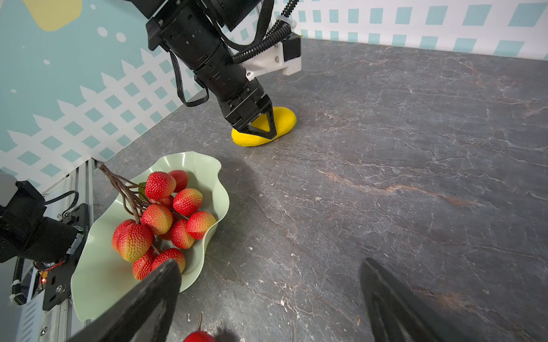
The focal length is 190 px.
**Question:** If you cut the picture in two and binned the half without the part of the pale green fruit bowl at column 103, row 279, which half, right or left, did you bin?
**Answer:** right

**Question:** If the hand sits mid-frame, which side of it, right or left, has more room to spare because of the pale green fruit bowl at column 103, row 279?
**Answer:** right

